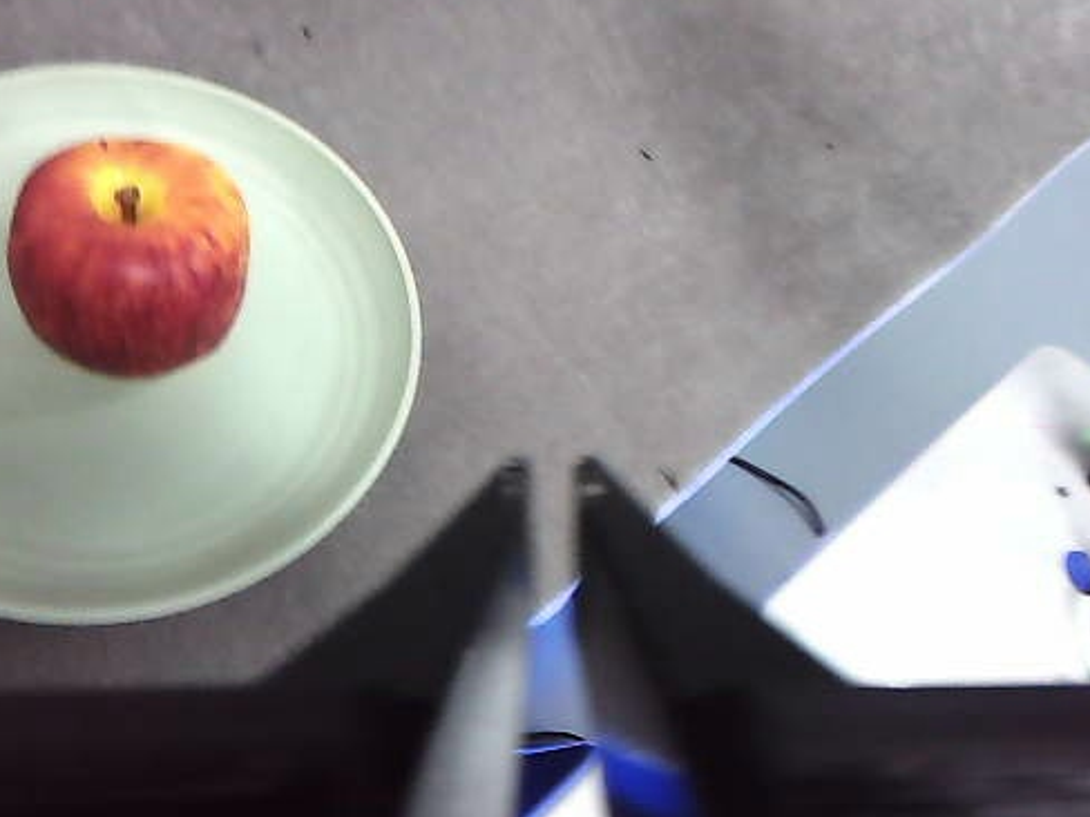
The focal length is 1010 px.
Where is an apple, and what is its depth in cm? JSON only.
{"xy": [126, 255], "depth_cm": 29.6}
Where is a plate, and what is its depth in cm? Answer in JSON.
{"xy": [271, 465], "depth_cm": 34.3}
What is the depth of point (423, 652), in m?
0.083
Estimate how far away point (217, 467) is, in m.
0.337
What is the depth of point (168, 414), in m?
0.340
